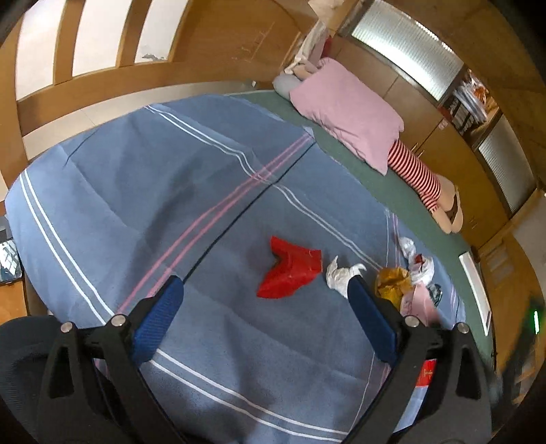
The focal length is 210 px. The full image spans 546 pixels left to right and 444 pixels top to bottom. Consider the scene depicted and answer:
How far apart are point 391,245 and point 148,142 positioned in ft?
1.790

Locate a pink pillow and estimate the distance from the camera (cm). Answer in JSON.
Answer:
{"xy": [344, 109], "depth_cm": 69.4}

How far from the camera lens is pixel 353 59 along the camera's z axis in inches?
36.28

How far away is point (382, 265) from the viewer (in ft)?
1.199

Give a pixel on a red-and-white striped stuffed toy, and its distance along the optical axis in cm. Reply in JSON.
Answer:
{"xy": [417, 174], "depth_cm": 81.7}

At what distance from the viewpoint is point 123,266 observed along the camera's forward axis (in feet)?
0.577

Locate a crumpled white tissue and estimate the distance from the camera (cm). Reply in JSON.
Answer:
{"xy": [340, 275], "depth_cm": 26.9}

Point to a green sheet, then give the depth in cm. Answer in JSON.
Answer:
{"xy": [376, 177], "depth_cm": 67.1}

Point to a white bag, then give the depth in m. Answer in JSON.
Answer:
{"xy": [422, 266], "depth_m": 0.356}

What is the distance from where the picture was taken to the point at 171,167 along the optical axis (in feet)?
0.926

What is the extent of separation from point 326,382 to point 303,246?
0.197 meters

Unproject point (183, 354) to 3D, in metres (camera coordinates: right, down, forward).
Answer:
(-0.075, 0.125, 0.155)

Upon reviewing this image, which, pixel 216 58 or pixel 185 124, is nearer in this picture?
pixel 185 124

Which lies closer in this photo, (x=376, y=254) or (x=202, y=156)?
(x=202, y=156)

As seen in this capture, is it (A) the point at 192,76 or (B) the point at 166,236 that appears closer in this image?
(B) the point at 166,236

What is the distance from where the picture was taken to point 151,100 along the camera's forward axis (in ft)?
1.231

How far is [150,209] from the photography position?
22.7 cm

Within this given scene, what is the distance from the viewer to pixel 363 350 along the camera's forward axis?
0.231 m

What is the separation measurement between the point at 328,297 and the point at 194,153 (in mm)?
302

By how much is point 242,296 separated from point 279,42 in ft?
2.908

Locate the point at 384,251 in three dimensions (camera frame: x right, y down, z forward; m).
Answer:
(0.258, 0.069, 0.397)

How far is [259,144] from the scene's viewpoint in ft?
1.407

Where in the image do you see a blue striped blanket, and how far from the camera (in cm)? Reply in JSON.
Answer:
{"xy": [135, 191], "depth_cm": 23.3}
